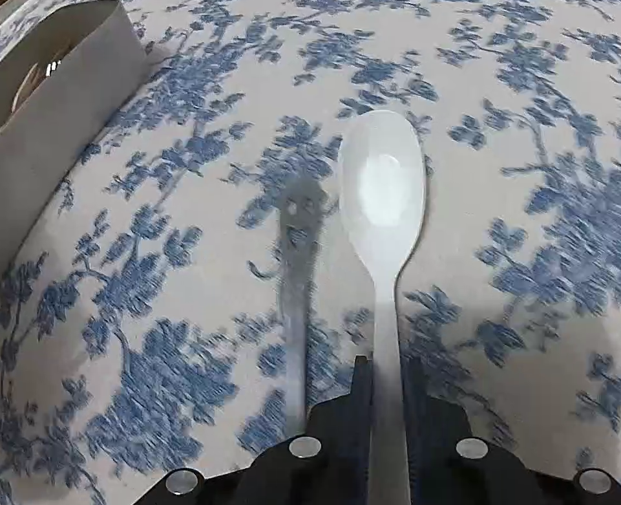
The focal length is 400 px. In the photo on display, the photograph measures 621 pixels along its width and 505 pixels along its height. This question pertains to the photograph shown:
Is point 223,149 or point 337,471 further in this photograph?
point 223,149

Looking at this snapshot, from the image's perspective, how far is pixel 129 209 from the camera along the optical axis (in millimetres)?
178

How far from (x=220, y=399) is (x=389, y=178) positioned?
0.105 m

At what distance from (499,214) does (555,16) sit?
0.620 ft

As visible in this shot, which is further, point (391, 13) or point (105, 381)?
point (391, 13)

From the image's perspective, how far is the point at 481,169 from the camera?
6.09 inches

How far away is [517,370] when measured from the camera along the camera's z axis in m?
0.117

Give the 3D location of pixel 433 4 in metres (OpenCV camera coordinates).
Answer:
(0.073, -0.166, 0.218)

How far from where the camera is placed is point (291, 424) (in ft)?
0.407

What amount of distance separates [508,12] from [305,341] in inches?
9.61

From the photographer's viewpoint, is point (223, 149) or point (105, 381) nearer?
point (105, 381)

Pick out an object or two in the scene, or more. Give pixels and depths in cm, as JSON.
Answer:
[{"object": "white ceramic spoon", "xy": [382, 198], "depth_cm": 15.2}, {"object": "metal spoon", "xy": [296, 277], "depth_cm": 14.7}, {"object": "tray", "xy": [86, 63], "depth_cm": 17.9}]

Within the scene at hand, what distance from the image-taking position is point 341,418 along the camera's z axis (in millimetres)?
90

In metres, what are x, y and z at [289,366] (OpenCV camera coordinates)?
(-0.008, 0.039, 0.133)

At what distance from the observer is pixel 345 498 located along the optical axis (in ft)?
0.216

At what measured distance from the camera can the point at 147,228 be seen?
0.171 m

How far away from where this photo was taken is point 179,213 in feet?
0.560
